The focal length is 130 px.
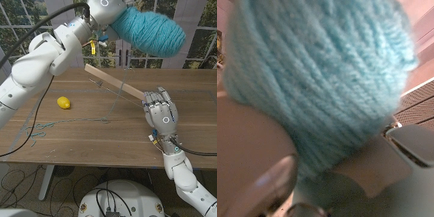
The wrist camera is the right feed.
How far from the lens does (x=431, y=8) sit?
371 mm

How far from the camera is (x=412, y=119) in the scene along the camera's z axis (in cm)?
112.2

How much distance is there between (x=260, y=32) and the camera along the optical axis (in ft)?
0.197

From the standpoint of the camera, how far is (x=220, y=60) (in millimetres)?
720

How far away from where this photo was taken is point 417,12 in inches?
15.06

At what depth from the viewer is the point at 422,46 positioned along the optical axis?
1.414 ft
